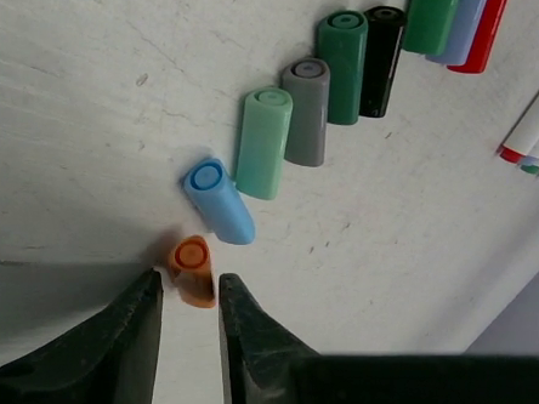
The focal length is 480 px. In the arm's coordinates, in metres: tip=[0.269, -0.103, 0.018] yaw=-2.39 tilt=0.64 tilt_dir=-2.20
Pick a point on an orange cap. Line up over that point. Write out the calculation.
Orange cap: at (191, 269)
Where the gripper would land: (188, 282)
Error right in the image: about 0.000 m
Error up in the image: about 0.008 m
Image right, in the arm's axes = (cos(yaw), sin(yaw)) = (cos(-2.39), sin(-2.39)) = (-0.731, -0.683)
Image up, in the arm's axes = (-sin(yaw), cos(yaw)) = (0.683, -0.731)
Move = error right * image right + error up * image up = 0.000 * (-0.731, -0.683) + 0.008 * (0.683, -0.731) = (0.005, -0.006) m
Target = tip + move = (0.269, -0.103) + (0.005, -0.006) = (0.274, -0.109) m
Distance to move = sqrt(0.005^2 + (-0.006)^2) = 0.008 m
Lined up already (within 0.02 m)? 0.008 < 0.02, so yes
